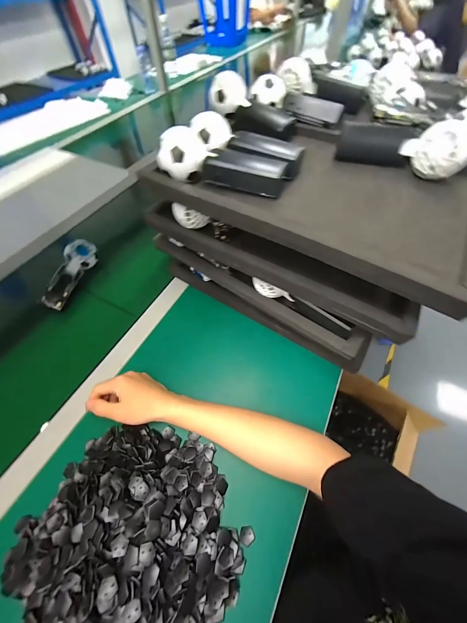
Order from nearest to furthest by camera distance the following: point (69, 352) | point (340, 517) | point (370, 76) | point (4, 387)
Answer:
point (340, 517)
point (370, 76)
point (4, 387)
point (69, 352)

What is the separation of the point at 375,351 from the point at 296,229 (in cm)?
125.5

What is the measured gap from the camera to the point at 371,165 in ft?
1.236

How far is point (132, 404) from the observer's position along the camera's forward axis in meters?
0.341

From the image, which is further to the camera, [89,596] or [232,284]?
[232,284]

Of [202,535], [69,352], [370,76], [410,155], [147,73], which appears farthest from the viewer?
[147,73]

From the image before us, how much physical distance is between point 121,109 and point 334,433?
177.6 centimetres

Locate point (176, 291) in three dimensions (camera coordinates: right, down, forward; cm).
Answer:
(-12.8, -4.4, 53.4)

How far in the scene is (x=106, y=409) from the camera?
33.1cm

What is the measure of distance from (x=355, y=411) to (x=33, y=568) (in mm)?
968

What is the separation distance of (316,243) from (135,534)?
38.6 centimetres

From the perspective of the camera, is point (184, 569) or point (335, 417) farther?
point (335, 417)

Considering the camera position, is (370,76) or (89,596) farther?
(370,76)

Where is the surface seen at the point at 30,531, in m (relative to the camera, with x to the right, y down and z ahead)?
(-0.255, 0.277, 0.299)

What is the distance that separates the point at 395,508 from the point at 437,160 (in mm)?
413

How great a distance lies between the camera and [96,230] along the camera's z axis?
101.8 cm

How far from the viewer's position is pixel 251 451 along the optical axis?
1.073ft

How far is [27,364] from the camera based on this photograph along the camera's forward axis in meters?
0.676

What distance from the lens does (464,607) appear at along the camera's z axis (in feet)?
0.602

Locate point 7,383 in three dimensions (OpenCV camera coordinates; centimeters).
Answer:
(-56.2, 18.0, 59.1)

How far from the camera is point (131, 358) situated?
0.437 meters

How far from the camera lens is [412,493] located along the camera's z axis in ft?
0.751

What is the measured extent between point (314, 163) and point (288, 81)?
0.242 m
